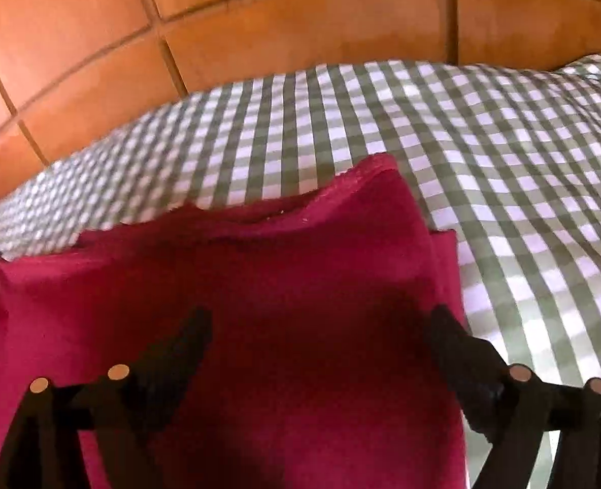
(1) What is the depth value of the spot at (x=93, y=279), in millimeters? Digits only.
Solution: 193
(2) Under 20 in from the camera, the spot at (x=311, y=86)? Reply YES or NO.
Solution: YES
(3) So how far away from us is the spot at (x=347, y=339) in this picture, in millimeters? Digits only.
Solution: 128
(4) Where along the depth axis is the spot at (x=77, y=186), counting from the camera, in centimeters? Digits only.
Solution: 34.9
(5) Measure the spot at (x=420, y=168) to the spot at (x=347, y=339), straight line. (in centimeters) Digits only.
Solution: 14.2
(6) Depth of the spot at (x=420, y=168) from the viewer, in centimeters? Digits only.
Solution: 21.0
